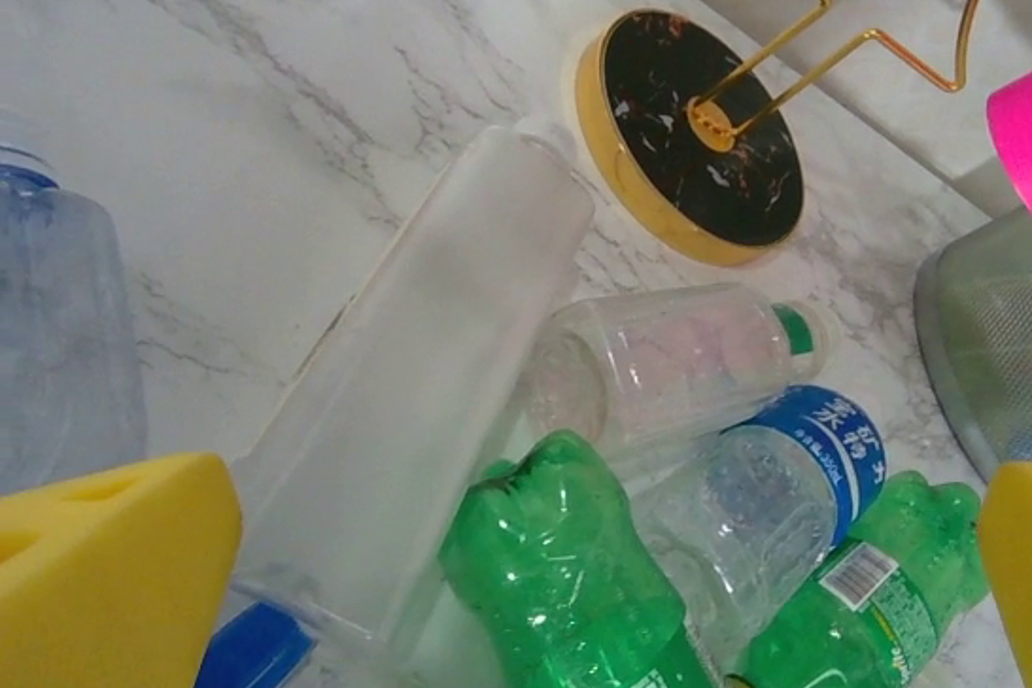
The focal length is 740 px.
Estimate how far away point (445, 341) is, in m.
0.224
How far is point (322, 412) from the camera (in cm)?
19.6
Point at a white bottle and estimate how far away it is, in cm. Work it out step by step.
Position in the image: (634, 373)
Endpoints: (654, 291), (693, 435)
Apparent span = sqrt((693 - 654)**2 + (435 - 291)**2) = 149 px
Real span ~ 5.6 cm
Distance from the camera = focal length * real span / apparent span = 740 * 5.6 / 149 = 27.8 cm
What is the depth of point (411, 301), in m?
0.222
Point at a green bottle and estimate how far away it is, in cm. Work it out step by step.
Position in the image: (547, 558)
Endpoints: (498, 653), (658, 567)
Apparent span = sqrt((658 - 498)**2 + (653 - 567)**2) = 182 px
Real span ~ 5.4 cm
Distance from the camera = focal length * real span / apparent span = 740 * 5.4 / 182 = 22.0 cm
